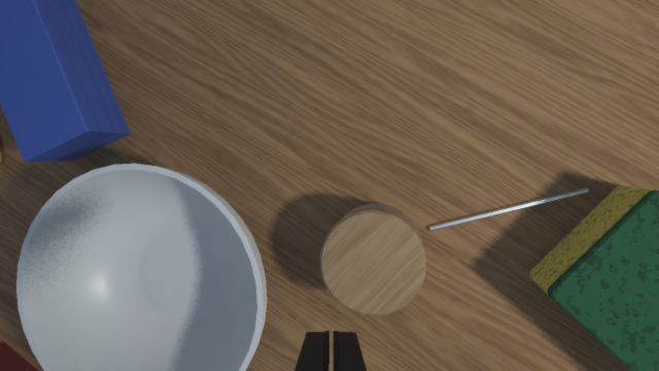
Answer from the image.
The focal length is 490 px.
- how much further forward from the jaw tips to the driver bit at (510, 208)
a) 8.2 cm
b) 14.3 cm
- b
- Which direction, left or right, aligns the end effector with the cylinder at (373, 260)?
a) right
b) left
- a
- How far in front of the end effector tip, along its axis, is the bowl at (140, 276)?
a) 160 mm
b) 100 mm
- a
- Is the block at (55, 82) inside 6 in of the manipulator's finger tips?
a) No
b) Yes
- a
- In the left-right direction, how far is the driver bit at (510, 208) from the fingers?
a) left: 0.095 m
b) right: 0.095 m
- b
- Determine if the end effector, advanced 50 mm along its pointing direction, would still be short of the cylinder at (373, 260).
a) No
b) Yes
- b
